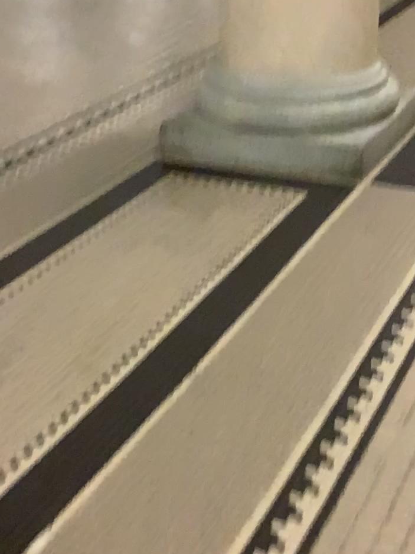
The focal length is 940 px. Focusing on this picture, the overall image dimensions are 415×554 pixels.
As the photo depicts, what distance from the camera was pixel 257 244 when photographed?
2578mm

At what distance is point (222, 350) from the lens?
6.82ft

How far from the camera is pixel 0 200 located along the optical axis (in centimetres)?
290

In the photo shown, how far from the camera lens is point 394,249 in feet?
8.28

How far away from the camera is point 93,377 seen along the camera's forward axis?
198cm

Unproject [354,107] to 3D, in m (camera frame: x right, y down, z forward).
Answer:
(0.47, -0.55, 3.05)

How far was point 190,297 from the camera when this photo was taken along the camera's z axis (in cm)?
230

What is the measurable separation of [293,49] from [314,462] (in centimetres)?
167

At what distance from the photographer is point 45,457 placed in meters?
1.74

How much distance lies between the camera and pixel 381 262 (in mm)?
2453

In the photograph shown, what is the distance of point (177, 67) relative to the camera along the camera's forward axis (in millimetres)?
4256

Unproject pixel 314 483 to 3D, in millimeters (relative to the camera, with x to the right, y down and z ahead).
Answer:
(189, 364, 1650)

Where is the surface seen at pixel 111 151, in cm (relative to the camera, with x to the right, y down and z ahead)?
(-34, -44, 331)
